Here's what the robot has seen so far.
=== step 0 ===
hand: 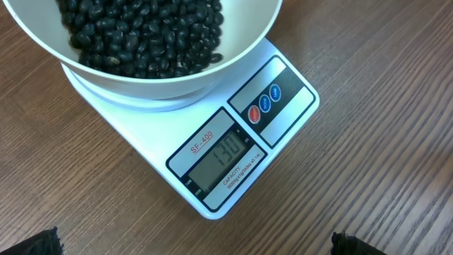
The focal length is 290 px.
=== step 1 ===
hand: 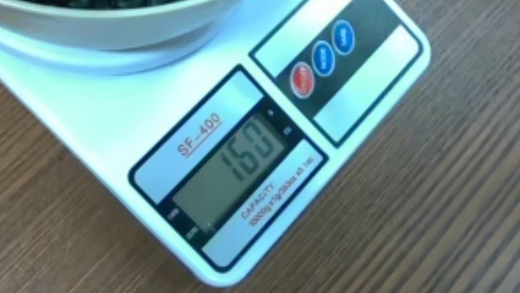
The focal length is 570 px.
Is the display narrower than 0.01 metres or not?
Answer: nope
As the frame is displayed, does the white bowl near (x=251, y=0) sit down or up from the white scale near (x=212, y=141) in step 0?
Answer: up
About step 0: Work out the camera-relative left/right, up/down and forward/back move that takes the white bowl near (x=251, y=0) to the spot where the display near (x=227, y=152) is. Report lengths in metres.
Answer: left by 0.02; down by 0.11; forward by 0.02
